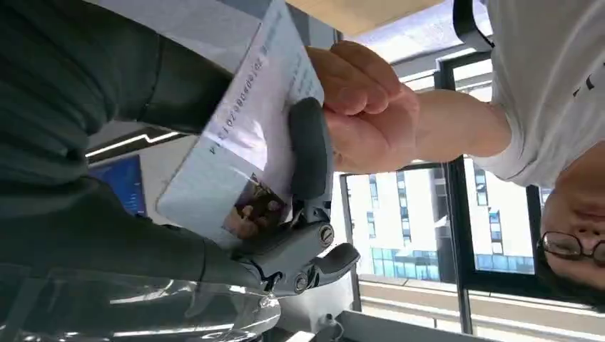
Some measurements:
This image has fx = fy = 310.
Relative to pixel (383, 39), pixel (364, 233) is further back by 1.52 meters.
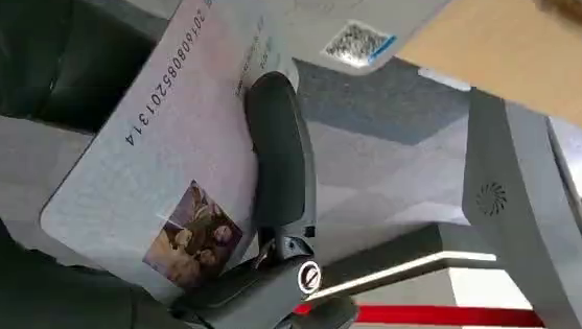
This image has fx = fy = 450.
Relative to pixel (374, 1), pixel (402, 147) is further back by 1.91 meters.
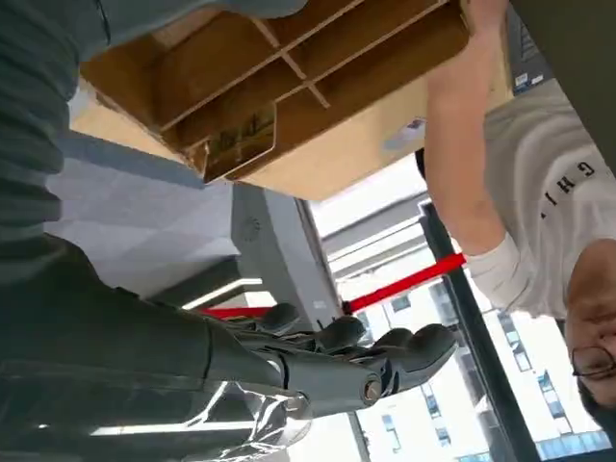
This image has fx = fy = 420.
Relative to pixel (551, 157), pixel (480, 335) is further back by 2.34 meters.
